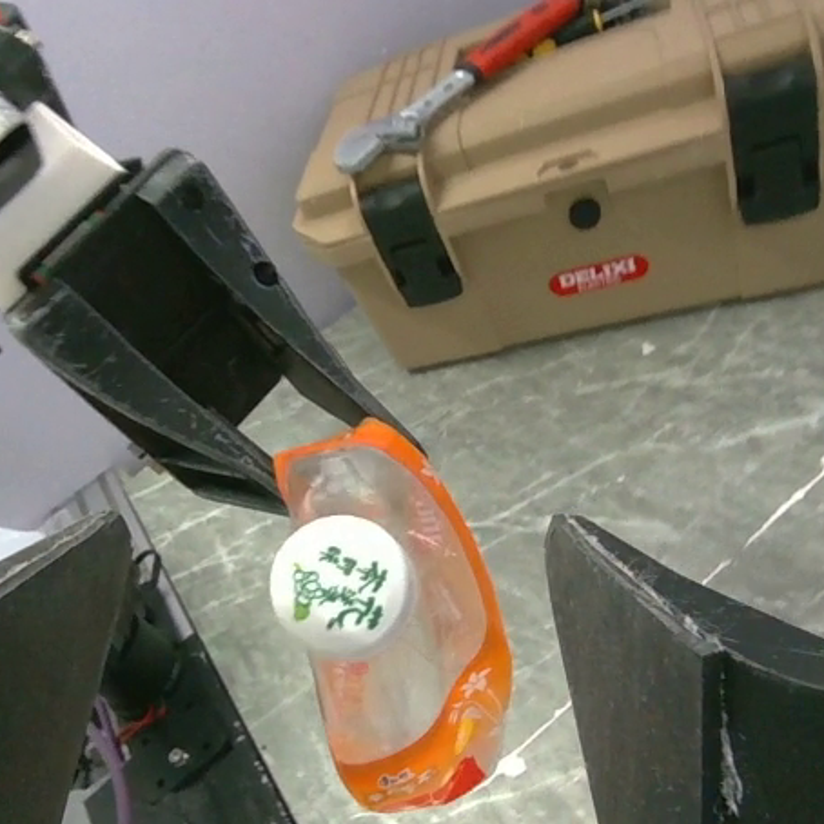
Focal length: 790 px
Measure how far the bottle is from the gripper's fingertips. Roughly is fine. Answer in a sentence.
Answer:
Measured from the fingertips, the bottle is 2 cm away.
